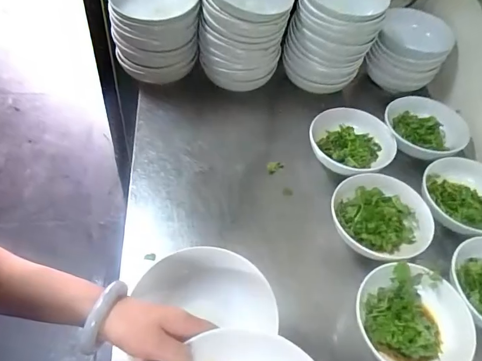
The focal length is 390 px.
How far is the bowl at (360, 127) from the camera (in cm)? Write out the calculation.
Endpoints: (310, 141), (396, 141)
Physical span ≈ 18.7 cm
Span in the image = 396 - 310 = 86 px
Depth = focal length × physical span / span in the image = 390 × 18.7 / 86 = 84.8 cm
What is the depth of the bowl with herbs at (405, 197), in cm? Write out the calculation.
Endpoints: (332, 218), (433, 218)
Physical span ≈ 19.2 cm
Span in the image = 433 - 332 = 101 px
Depth = focal length × physical span / span in the image = 390 × 19.2 / 101 = 74.1 cm
